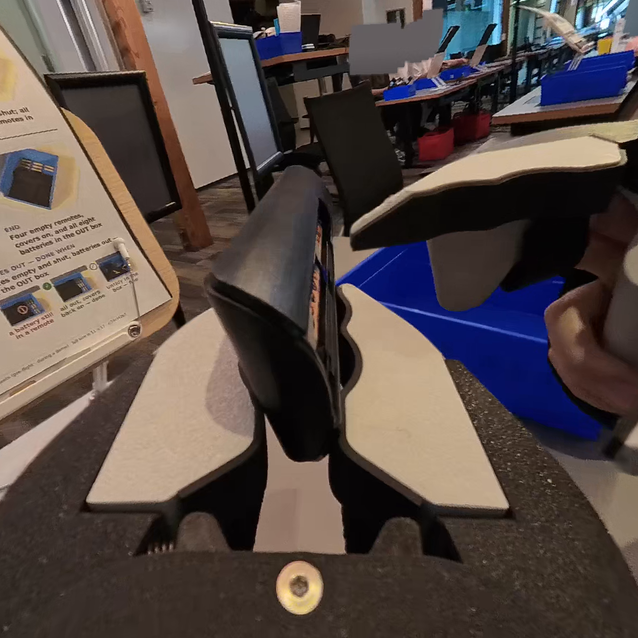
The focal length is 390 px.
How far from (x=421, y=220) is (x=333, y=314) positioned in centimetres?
4.1

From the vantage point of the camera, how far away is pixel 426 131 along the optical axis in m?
4.61

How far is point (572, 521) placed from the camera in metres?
0.06

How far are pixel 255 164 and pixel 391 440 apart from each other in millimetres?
919

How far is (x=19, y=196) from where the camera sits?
32.1 centimetres

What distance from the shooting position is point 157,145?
0.91m

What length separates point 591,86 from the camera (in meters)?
1.59

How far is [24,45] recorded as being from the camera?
311.8 centimetres

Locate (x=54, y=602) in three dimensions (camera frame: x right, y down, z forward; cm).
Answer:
(-3.3, 3.5, 4.7)

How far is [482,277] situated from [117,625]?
14.5 cm

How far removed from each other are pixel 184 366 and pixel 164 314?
1.099 ft

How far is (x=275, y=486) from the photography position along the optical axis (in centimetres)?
36.0

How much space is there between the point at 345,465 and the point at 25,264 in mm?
362

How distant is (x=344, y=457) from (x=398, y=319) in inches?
1.92

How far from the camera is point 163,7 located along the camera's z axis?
14.215 feet

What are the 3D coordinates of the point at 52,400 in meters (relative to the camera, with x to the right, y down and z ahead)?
(-1.223, 0.371, 1.740)

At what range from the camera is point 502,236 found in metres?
0.14

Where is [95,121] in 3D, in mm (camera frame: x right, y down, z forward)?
(-450, -398, 761)
